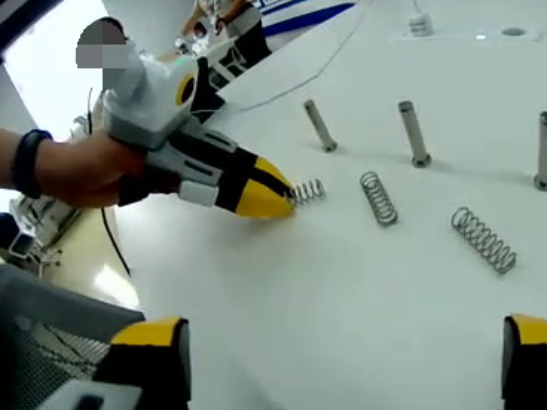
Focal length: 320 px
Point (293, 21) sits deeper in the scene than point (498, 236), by 2931 millimetres.
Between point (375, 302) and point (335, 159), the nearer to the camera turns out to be point (375, 302).
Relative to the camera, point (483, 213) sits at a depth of 173 millimetres.
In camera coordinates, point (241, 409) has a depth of 171 millimetres.
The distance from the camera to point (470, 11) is 448 millimetres.
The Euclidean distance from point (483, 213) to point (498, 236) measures 23 millimetres.
